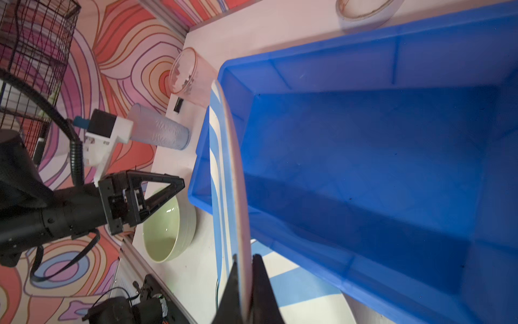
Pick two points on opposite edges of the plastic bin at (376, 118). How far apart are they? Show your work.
Real size ≈ 25.3 cm
Opposite edges: (368, 32), (368, 305)
Size in the image = 305 - 32 = 273 px
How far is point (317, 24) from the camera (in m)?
0.338
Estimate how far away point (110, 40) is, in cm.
53.4
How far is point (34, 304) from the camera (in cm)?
49.6
